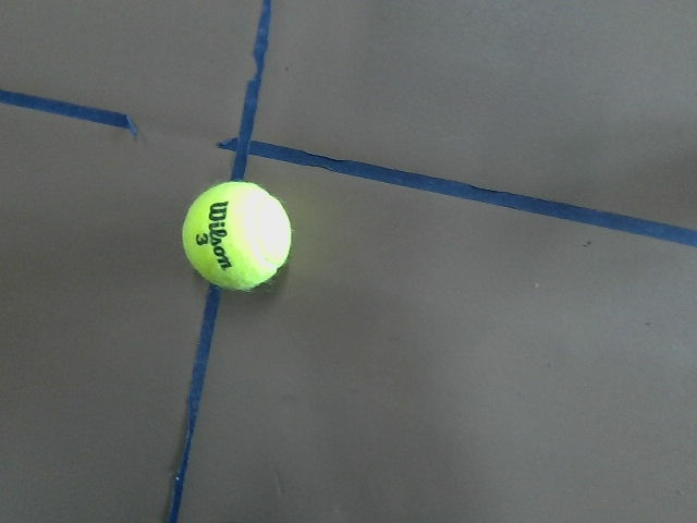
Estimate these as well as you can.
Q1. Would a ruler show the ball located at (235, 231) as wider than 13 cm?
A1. no

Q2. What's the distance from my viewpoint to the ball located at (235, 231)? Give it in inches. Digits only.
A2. 11.8

